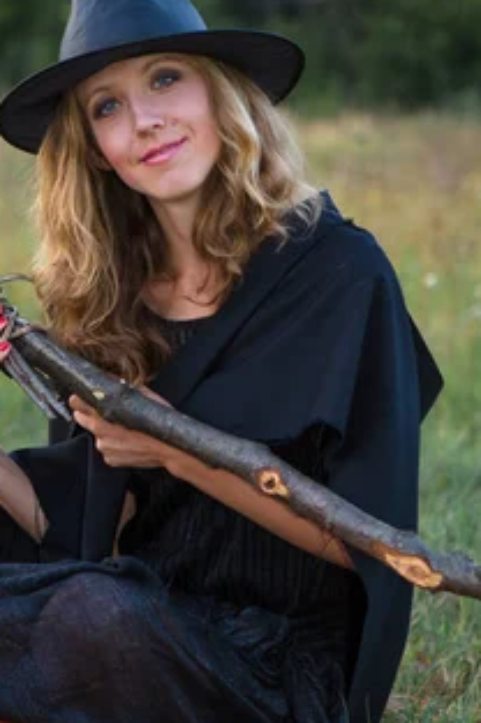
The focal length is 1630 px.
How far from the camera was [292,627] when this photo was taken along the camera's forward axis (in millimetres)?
3137

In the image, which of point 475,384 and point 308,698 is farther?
point 475,384

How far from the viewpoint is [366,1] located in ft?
106

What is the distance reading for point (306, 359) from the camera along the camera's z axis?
3.05 metres

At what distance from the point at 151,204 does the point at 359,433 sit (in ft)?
2.62

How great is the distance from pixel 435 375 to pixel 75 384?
769 mm

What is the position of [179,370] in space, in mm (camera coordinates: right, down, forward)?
(-119, 18, 3150)

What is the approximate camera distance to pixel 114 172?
352cm

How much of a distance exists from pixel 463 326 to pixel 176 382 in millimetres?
4551

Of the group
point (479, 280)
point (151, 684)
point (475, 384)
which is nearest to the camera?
point (151, 684)

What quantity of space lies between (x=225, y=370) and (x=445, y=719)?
0.84 metres

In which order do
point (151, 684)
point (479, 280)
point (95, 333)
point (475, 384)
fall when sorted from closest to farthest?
1. point (151, 684)
2. point (95, 333)
3. point (475, 384)
4. point (479, 280)

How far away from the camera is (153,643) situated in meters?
2.80

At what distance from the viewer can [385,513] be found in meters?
2.93

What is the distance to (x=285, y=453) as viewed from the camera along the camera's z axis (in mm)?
3184

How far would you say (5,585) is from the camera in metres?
2.96

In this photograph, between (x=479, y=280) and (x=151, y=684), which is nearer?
(x=151, y=684)

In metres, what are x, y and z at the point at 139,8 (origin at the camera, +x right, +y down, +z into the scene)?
(-0.19, -0.68, 3.13)

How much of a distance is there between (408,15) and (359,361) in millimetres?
28108

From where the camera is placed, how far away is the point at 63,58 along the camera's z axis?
10.5ft

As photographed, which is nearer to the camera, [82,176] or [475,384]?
[82,176]

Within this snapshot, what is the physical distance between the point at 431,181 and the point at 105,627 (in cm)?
970

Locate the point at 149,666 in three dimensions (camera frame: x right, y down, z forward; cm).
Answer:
(-16, 53, 280)
